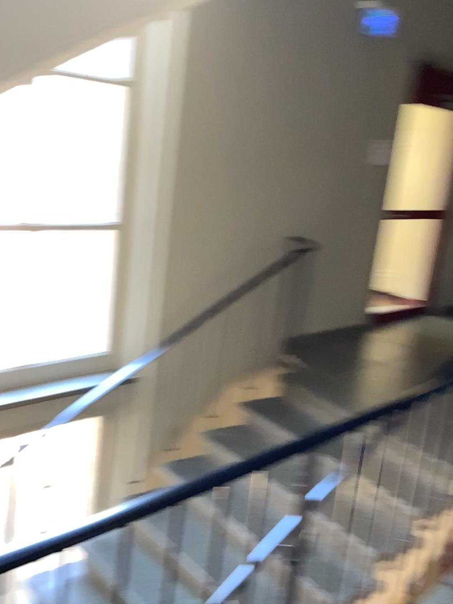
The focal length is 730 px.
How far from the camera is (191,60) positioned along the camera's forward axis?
4.49 meters

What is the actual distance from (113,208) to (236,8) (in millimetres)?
1462

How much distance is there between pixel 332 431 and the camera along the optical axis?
4700mm

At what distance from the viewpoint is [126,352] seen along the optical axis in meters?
4.88

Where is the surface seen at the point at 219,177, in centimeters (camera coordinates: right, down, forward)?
(-5, -82, 480)

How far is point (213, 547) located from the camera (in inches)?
167

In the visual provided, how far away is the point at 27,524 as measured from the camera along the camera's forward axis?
15.2 feet

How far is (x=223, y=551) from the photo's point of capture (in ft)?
13.8

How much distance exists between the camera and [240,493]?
14.8ft

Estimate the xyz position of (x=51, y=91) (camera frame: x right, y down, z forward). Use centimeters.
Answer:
(-97, -117, 405)

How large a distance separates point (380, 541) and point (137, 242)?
2335mm

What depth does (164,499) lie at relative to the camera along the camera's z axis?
461cm

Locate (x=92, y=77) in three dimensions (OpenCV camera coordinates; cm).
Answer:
(-77, -129, 422)

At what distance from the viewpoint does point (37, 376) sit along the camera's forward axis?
4.43 meters
